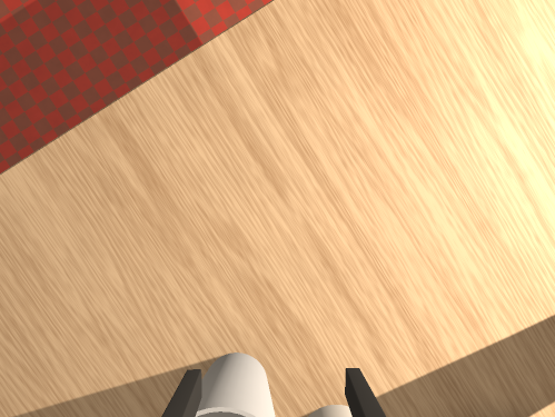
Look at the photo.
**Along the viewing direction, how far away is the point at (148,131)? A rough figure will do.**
0.31m.

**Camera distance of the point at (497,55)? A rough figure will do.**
0.31m.

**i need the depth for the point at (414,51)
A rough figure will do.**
0.31m.

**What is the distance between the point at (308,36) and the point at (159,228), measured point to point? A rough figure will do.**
0.22m.

